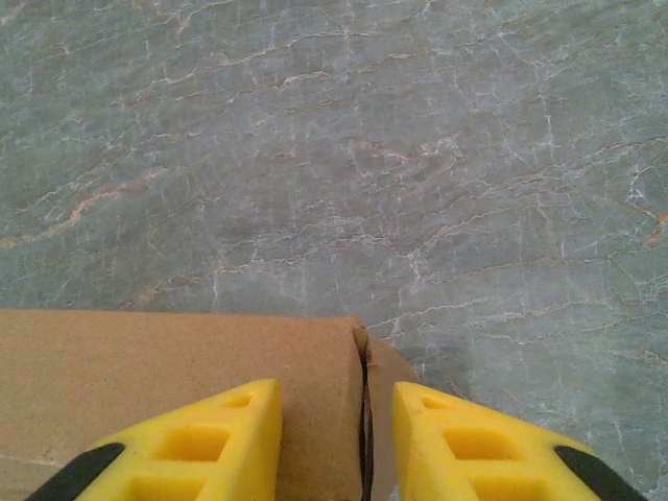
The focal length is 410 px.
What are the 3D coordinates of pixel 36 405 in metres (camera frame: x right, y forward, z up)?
(-0.089, 0.118, -0.046)

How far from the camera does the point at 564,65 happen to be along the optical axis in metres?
0.28

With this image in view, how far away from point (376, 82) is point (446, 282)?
165 millimetres

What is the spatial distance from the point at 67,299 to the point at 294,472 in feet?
1.05

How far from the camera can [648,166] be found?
0.830 feet

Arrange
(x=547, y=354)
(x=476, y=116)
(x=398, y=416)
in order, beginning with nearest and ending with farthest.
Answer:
1. (x=398, y=416)
2. (x=547, y=354)
3. (x=476, y=116)

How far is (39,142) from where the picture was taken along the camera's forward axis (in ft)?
1.29

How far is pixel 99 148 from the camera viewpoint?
37.1cm

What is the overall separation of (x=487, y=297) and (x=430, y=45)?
0.20 meters

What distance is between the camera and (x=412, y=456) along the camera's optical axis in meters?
0.07

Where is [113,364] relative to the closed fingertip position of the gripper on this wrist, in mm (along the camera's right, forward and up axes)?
(-69, 31, -1)

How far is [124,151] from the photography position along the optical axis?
1.189 ft

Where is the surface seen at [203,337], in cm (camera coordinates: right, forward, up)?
(-4.1, 12.4, -2.8)

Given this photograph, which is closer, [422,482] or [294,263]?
[422,482]

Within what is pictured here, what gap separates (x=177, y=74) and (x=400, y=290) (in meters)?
0.28

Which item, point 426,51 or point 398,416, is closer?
point 398,416

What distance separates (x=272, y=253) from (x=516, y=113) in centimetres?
19.9

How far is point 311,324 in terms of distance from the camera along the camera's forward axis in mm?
121

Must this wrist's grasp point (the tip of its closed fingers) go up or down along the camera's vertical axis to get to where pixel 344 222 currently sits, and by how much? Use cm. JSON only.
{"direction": "up", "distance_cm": 5.3}

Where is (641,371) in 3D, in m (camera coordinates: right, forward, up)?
(0.170, 0.226, -0.069)

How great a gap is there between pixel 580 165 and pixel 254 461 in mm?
276

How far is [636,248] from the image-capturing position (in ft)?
0.80

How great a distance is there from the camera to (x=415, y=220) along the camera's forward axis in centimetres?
28.1

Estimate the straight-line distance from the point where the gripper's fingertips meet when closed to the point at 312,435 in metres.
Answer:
0.02

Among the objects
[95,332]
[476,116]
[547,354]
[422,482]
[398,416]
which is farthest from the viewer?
[476,116]

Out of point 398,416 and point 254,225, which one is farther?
point 254,225

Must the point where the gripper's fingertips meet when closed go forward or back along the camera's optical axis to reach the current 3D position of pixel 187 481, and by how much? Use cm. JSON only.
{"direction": "back", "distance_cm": 3.5}
